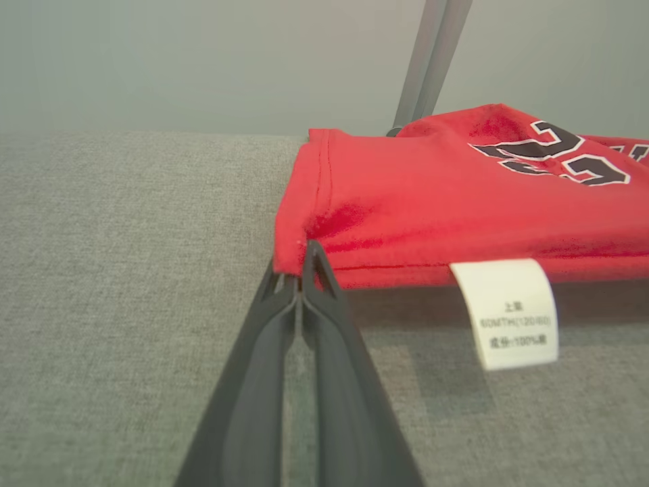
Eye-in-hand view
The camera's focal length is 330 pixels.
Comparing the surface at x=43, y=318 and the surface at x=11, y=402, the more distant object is the surface at x=43, y=318.
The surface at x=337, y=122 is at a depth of 0.563 meters.
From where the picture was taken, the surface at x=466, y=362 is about 0.131 meters away.
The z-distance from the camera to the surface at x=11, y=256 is 0.135 meters.
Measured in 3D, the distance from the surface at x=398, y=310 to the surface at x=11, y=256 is 0.176 meters.
